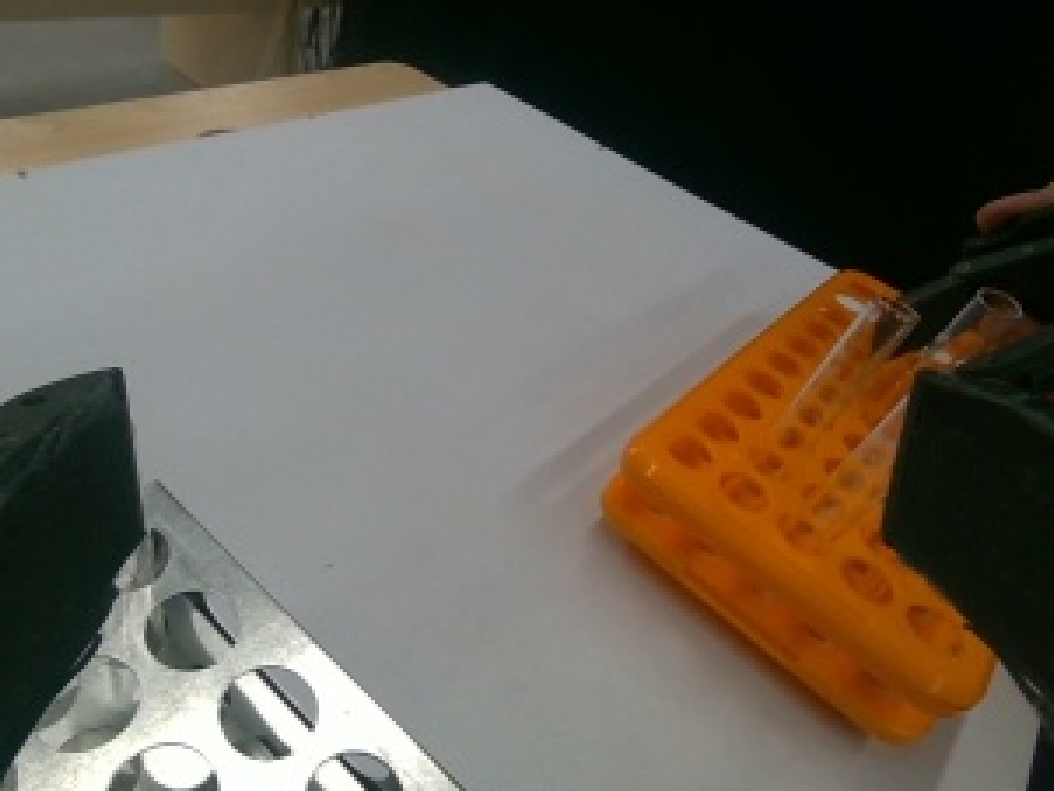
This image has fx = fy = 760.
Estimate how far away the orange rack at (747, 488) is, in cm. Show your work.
Real size ≈ 13.6 cm
Edge pixels: (720, 370), (981, 690)
Size in pixels = √((981 − 720)² + (690 − 370)²) = 413 px
Depth = focal length × real size / size in pixels = 760 × 13.6 / 413 = 25.0 cm
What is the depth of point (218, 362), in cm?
32.2
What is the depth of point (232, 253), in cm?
38.5
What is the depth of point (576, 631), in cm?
25.8
